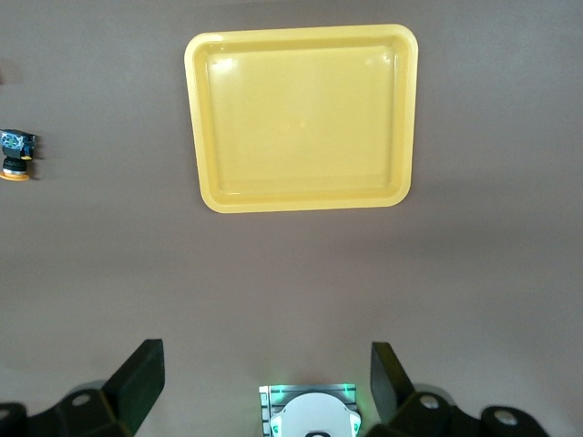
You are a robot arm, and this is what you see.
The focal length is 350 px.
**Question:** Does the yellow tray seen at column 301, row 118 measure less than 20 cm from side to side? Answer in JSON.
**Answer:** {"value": false}

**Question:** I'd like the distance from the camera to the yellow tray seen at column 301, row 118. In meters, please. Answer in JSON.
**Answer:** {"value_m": 0.553}

